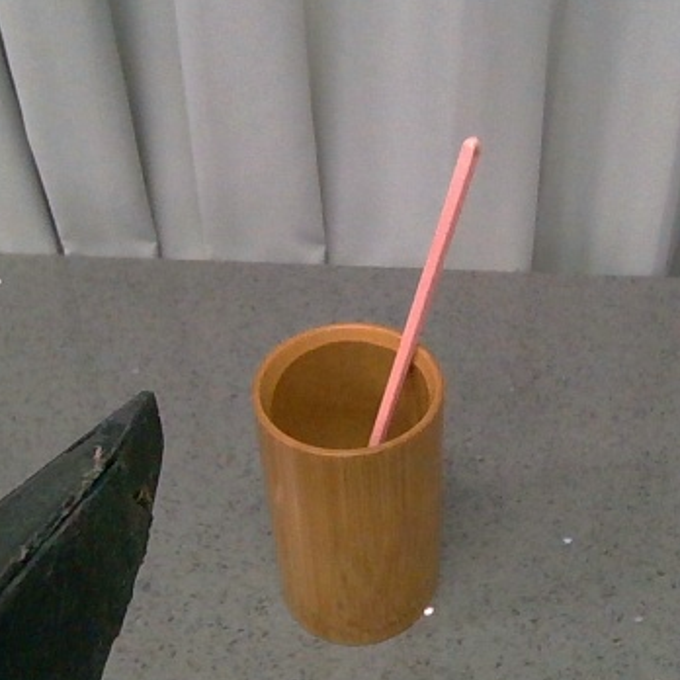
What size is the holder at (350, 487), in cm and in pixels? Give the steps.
True size ≈ 14.7 cm
Edge pixels: (348, 325), (348, 641)
Size in pixels = 641 - 325 = 316 px
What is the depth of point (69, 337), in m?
0.560
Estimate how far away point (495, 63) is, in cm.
55.2
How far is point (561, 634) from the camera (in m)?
0.369
